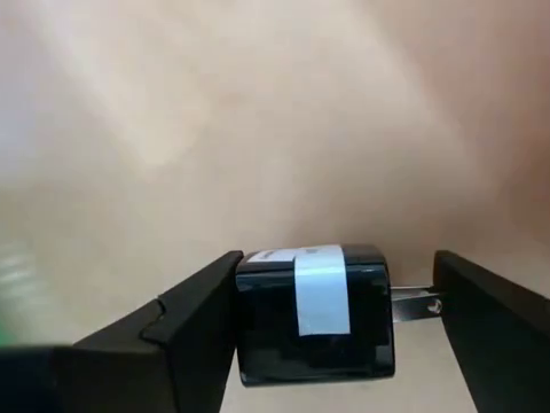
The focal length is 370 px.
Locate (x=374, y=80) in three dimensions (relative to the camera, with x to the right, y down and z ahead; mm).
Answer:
(31, -38, 111)

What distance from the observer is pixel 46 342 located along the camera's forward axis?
157 millimetres

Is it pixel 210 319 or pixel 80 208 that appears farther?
pixel 80 208

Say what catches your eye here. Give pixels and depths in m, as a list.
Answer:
- small black block [311,310]: 0.084 m

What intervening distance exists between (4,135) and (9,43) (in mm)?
35

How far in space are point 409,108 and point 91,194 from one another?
4.60 inches

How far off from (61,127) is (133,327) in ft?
0.356

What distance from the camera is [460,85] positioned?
10.4cm

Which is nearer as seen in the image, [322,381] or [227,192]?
[322,381]

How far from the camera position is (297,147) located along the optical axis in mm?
120

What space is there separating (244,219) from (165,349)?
2.75 inches

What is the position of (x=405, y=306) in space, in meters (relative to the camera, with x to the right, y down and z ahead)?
(0.034, 0.026, 0.094)

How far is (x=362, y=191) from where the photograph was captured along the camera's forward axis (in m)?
0.115

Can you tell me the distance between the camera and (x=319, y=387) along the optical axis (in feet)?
0.419

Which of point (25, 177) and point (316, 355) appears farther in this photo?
point (25, 177)

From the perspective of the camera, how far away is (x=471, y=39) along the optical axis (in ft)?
0.334

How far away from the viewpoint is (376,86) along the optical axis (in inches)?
4.37

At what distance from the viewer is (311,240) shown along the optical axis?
0.399 feet
